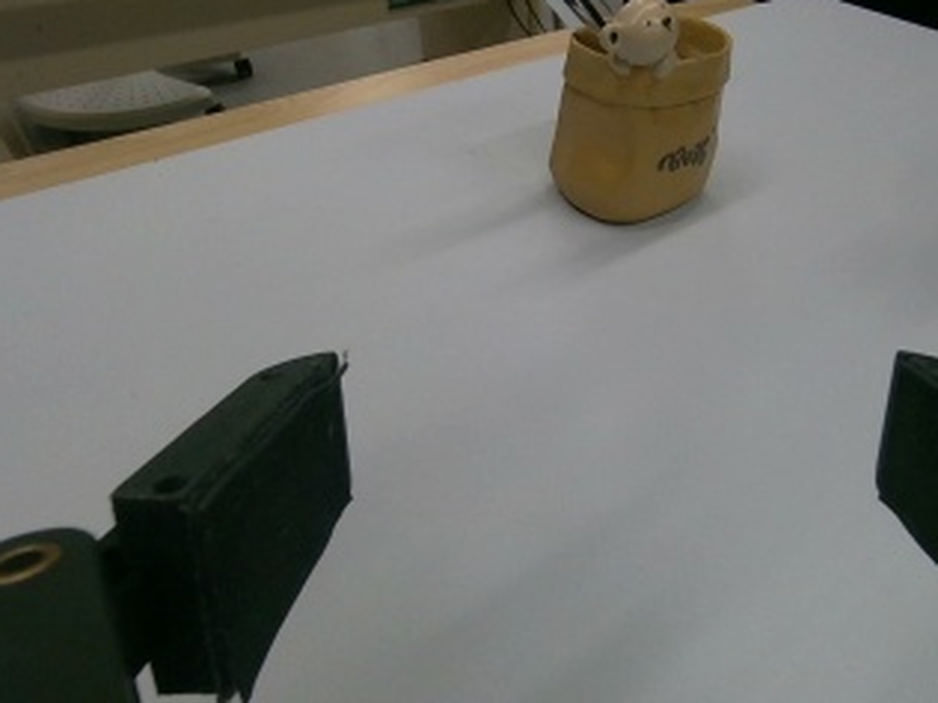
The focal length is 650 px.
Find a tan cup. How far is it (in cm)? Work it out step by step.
Position in the image: (636, 126)
Opposite edges: (561, 105), (716, 130)
Size in the image = √((716 − 561)² + (130 − 105)²) = 157 px
Physical size ≈ 7.5 cm
Distance = focal length × physical size ÷ size in the image = 650 × 7.5 ÷ 157 = 31.1 cm
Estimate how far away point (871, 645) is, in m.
0.173
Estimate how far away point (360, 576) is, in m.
0.186
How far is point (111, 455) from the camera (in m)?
0.216
